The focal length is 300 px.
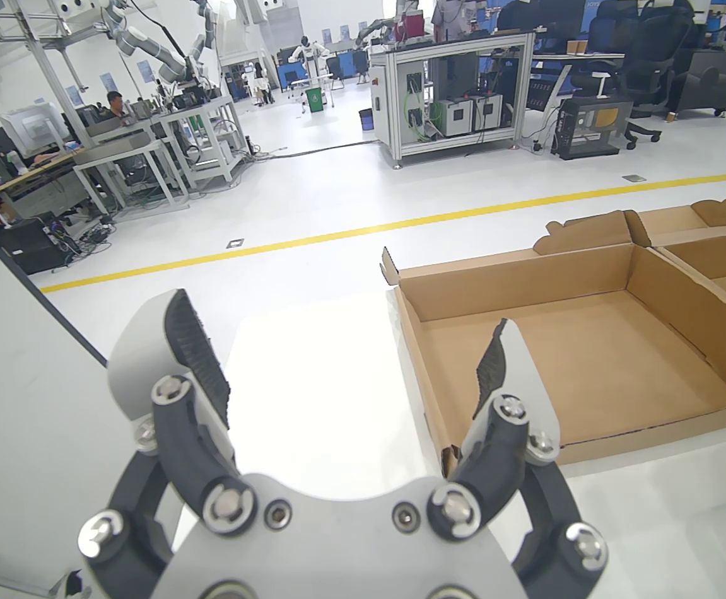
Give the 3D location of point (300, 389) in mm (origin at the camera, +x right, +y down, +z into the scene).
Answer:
(-75, 109, 358)

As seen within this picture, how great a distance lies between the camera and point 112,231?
2.763 metres

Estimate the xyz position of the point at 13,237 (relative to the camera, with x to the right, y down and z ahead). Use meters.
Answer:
(-2.817, -0.510, 2.070)

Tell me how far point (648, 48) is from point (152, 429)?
4.675 metres

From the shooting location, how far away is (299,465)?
0.288m

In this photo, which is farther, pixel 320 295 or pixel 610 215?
pixel 320 295

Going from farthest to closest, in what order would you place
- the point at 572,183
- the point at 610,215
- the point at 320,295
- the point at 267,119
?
the point at 267,119 → the point at 572,183 → the point at 320,295 → the point at 610,215

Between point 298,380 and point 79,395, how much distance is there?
38.4 cm

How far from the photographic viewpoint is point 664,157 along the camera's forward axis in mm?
2427

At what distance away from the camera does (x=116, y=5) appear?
2.355 meters

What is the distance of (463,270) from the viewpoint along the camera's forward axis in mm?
402

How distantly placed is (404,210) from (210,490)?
7.547 feet

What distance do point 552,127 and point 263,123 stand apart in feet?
14.870

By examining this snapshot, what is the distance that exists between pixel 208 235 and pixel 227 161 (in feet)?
4.747

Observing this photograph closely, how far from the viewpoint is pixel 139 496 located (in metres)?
0.066

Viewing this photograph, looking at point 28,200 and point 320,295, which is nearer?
point 320,295

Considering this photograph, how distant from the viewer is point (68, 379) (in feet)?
1.372

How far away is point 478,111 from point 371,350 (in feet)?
10.433

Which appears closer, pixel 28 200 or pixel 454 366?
pixel 454 366

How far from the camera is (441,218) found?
6.816ft

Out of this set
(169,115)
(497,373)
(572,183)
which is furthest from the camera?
(169,115)

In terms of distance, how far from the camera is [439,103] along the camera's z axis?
9.377 ft

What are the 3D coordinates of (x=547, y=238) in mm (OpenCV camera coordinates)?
(358, -118, 603)
